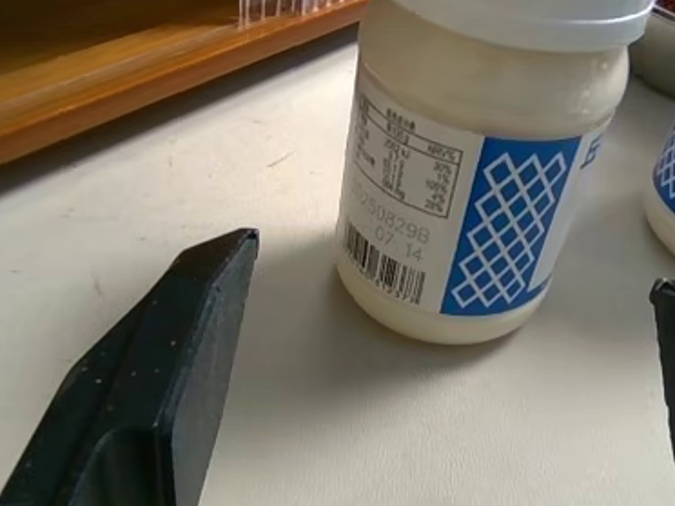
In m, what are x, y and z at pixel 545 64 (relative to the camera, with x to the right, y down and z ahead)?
(0.040, -0.036, 0.131)

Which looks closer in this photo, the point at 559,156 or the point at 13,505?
the point at 13,505

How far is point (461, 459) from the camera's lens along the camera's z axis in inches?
6.06

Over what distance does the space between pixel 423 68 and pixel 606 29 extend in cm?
3.5

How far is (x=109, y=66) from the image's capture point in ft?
0.772

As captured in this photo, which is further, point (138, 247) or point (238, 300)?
point (138, 247)

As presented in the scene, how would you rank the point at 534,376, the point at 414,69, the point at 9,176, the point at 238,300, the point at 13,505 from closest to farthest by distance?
the point at 13,505 → the point at 238,300 → the point at 414,69 → the point at 534,376 → the point at 9,176

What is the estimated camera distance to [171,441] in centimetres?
7.2

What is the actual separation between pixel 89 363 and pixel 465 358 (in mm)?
115

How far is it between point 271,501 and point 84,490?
8.3 centimetres

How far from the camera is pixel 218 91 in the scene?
0.261 meters

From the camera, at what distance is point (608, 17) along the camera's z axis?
126mm

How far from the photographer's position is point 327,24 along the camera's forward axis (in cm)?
29.1

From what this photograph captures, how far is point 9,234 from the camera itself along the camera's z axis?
196 mm

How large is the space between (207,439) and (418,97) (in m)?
0.080

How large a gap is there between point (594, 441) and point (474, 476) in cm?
3.1

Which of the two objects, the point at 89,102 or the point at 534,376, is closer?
the point at 534,376

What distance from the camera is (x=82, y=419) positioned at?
7.2cm

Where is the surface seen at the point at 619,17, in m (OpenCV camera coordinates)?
(0.053, -0.044, 0.127)

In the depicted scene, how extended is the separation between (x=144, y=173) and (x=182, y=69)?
4.3cm

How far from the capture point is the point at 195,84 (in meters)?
0.248

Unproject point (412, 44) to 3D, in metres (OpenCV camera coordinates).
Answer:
(0.015, -0.041, 0.138)

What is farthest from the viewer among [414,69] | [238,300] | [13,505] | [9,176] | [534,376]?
[9,176]
